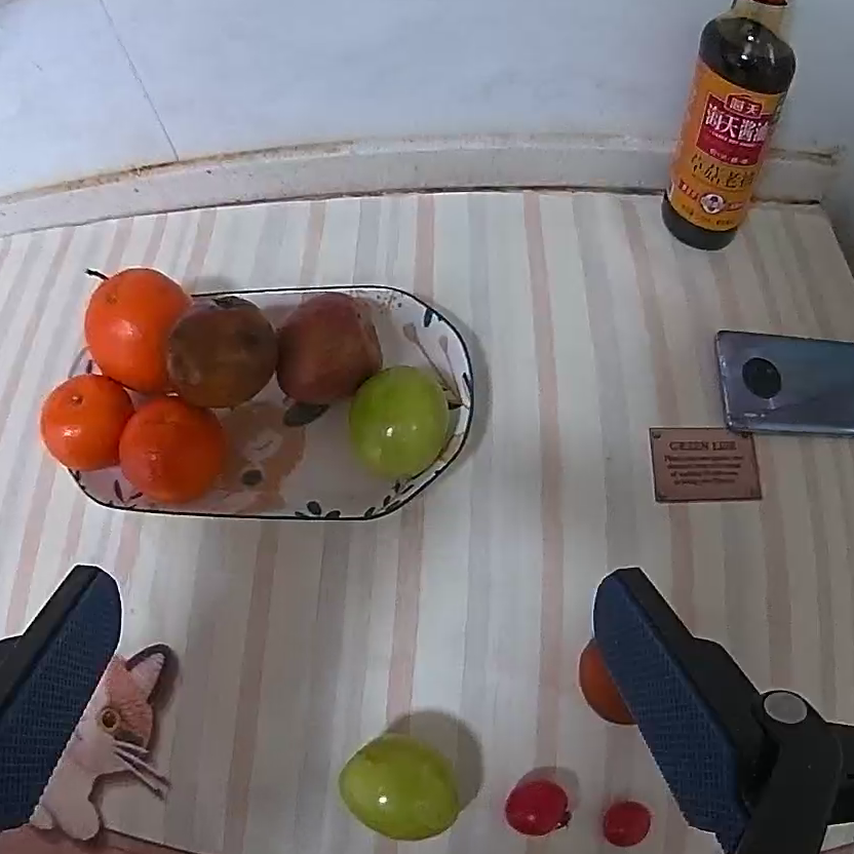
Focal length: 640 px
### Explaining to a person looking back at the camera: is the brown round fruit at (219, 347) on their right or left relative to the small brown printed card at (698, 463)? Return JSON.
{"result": "right"}

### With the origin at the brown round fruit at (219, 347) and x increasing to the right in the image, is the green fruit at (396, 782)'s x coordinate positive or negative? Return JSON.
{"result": "positive"}

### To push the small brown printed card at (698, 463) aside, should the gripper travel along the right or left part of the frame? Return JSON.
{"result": "right"}

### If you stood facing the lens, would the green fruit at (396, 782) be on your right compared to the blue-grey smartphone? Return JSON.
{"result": "yes"}

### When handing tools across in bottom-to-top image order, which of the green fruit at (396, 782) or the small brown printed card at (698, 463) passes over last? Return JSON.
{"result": "the small brown printed card"}

